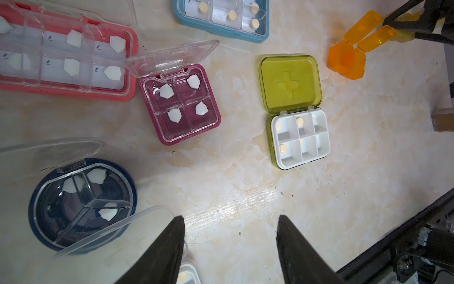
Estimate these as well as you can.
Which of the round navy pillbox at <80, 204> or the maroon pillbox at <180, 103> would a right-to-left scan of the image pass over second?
the round navy pillbox
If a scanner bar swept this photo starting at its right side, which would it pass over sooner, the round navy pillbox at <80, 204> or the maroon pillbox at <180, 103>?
the maroon pillbox
